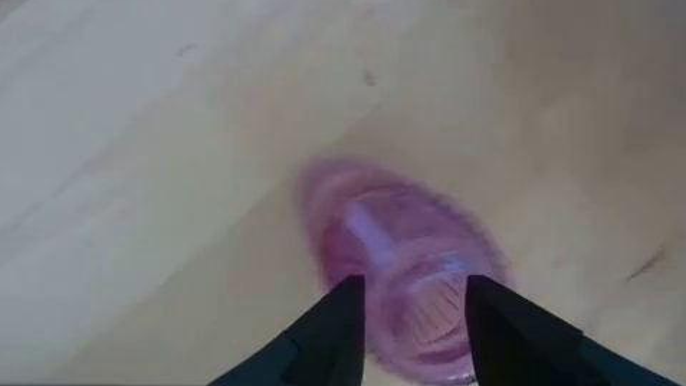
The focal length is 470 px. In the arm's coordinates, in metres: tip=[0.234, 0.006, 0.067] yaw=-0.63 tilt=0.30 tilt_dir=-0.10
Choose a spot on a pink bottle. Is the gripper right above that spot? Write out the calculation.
Pink bottle: at (390, 209)
Spot straight below the gripper: (352, 231)
Offset right in the image ≈ 0.015 m
Offset up in the image ≈ 0.007 m
Image right, in the arm's axes = (cos(yaw), sin(yaw)) = (cos(-0.63), sin(-0.63)) = (0.808, -0.589)
Image up, in the arm's axes = (-sin(yaw), cos(yaw)) = (0.589, 0.808)
Move = offset right · image right + offset up · image up = 0.015 · (0.808, -0.589) + 0.007 · (0.589, 0.808) = (0.016, -0.003) m
New position = tip + move = (0.234, 0.006) + (0.016, -0.003) = (0.250, 0.003) m
Length of the move = √(0.016² + (-0.003)²) = 0.016 m
Lined up (within 0.02 m)? 0.016 < 0.02, so yes
